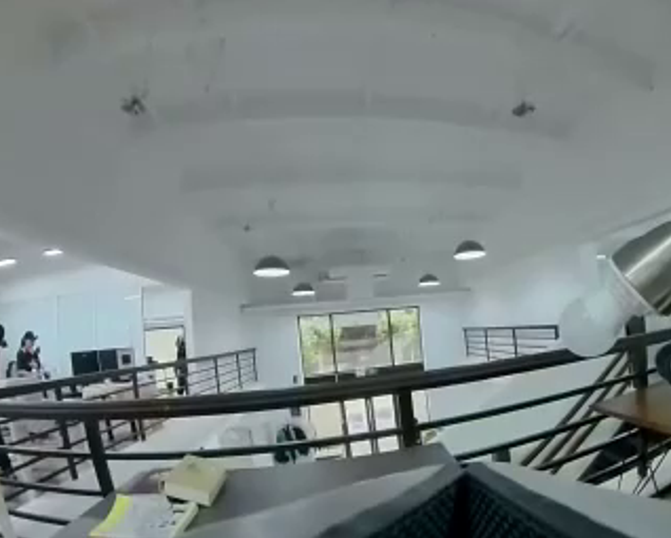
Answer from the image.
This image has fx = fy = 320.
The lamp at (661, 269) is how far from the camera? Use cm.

13.7 centimetres.

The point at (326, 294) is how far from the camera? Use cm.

793.3 centimetres.

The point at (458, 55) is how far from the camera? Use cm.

274.4 centimetres.

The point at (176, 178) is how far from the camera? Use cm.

502.1 centimetres.

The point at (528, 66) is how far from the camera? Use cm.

264.5 centimetres.

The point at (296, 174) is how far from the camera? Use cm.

512.3 centimetres.

